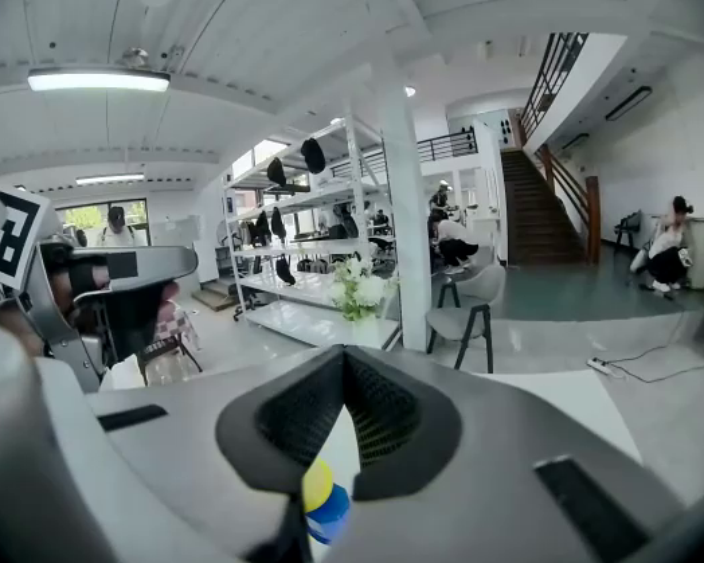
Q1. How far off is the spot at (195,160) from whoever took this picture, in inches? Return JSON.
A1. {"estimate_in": 111.6}

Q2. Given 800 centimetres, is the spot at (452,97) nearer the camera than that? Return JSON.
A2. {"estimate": true}

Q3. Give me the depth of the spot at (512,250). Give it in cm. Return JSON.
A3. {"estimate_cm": 274.1}

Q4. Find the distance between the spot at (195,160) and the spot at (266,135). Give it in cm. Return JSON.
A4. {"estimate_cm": 180.2}

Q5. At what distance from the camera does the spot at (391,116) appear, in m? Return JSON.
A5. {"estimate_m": 1.290}

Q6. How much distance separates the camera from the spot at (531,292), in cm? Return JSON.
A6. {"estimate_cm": 200.2}

